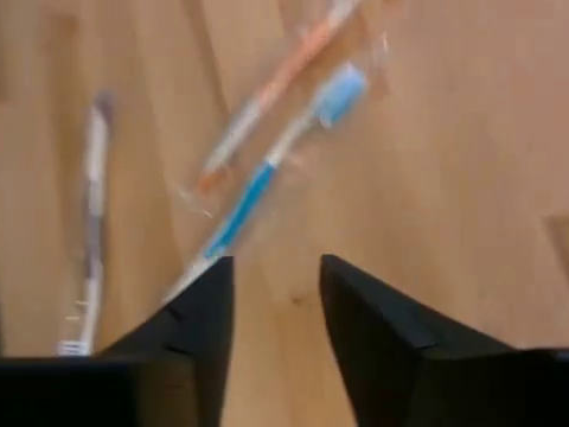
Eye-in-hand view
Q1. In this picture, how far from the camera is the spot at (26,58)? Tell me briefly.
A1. About 252 millimeters from the camera.

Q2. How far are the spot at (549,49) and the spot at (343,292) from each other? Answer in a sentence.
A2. It's about 172 millimeters.

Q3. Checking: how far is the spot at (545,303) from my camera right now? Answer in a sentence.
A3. It's 174 millimeters away.

